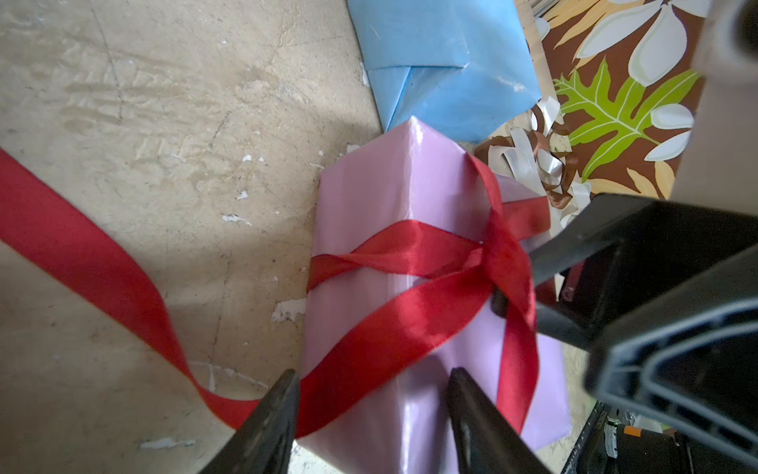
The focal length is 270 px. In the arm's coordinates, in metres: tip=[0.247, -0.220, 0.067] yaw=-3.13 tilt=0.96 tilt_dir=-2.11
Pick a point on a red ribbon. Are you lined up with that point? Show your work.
Red ribbon: at (393, 328)
Where the gripper would land if lowered vertically: (377, 384)
Error right in the picture ≈ -0.004 m
Error up in the picture ≈ 0.018 m
Picture right, in the arm's axes = (cos(yaw), sin(yaw)) = (cos(-3.13), sin(-3.13)) = (-1.000, -0.012)
Picture up, in the arm's axes = (-sin(yaw), cos(yaw)) = (0.012, -1.000)
Move = error right · picture right + error up · picture up = -0.004 · (-1.000, -0.012) + 0.018 · (0.012, -1.000) = (0.004, -0.018) m
New position = tip + move = (0.247, -0.220) + (0.004, -0.018) = (0.251, -0.238) m
Distance to move = √(0.004² + (-0.018)²) = 0.018 m
Lined up (within 0.02 m)? 0.018 < 0.02, so yes
